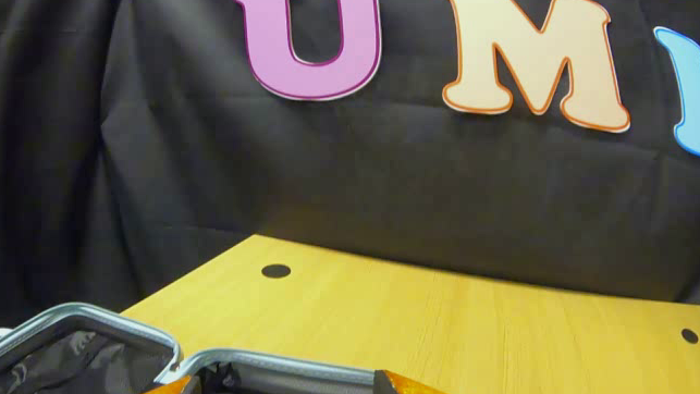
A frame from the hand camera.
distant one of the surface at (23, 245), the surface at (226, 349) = surface at (23, 245)
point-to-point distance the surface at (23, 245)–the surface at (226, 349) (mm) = 684
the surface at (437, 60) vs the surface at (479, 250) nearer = surface at (437, 60)
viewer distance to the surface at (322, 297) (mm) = 563
